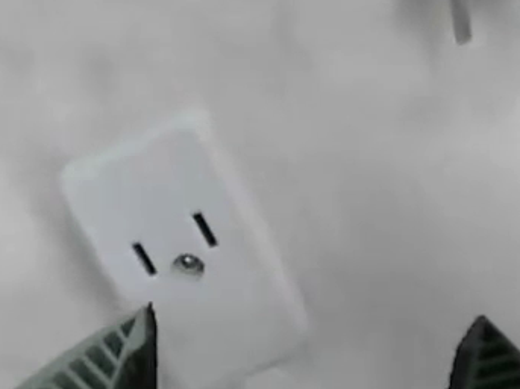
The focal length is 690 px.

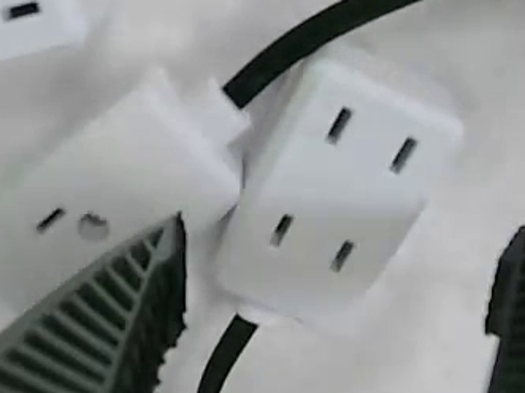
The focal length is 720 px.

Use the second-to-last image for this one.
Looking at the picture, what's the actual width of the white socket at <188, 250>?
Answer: Something like 3.0 cm.
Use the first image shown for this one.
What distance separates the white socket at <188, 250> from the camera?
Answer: Its depth is about 12.6 cm.
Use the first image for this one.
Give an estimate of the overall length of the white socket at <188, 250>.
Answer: It's about 5.0 cm long.
